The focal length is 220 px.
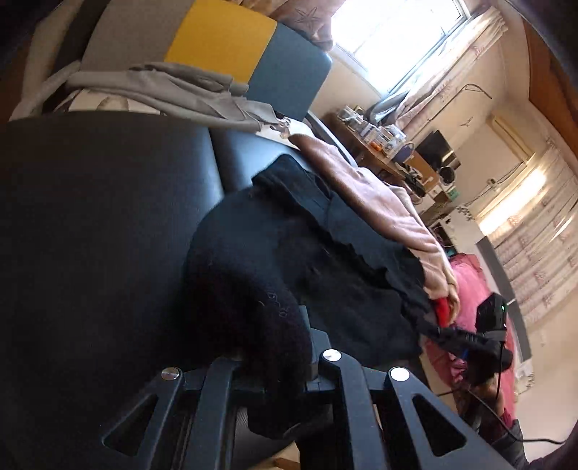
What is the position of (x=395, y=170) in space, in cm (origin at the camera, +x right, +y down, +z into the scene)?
(77.3, -56.3, 133.6)

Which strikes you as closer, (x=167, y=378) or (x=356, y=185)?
(x=167, y=378)

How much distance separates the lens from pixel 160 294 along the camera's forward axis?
15.1cm

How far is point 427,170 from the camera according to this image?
6.183 feet

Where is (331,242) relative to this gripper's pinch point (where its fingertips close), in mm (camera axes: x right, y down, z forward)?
(68, -48, 180)

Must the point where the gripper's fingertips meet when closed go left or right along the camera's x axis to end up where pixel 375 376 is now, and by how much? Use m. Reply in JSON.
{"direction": "right", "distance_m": 0.034}

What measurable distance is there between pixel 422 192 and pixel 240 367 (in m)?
2.236

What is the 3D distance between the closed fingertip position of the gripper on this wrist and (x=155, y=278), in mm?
105

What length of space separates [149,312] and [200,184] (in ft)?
0.557

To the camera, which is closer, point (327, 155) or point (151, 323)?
point (151, 323)

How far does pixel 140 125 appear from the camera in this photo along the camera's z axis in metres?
0.265

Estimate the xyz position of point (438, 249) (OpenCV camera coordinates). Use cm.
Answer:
(38.9, -0.6, 46.4)

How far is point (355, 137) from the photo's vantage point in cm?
121.6

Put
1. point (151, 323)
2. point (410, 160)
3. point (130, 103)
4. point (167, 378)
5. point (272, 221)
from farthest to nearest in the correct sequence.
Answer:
point (410, 160), point (130, 103), point (272, 221), point (151, 323), point (167, 378)

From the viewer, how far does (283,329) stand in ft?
0.260

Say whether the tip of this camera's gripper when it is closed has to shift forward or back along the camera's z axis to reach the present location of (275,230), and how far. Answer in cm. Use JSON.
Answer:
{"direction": "forward", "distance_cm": 13.9}

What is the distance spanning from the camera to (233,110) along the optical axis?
24.73 inches

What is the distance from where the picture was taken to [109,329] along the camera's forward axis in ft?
0.367

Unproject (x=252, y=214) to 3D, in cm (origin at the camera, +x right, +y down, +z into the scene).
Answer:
(-3.7, -4.5, 26.2)

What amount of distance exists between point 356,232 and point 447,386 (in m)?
1.171

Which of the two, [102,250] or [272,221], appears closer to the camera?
[102,250]

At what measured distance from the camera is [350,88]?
3.889 ft

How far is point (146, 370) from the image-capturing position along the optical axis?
11.3cm

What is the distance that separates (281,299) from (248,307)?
1.4 centimetres

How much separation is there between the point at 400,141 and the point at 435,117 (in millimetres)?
837

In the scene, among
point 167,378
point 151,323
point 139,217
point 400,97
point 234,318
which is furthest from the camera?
point 400,97

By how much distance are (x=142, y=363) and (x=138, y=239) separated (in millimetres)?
103
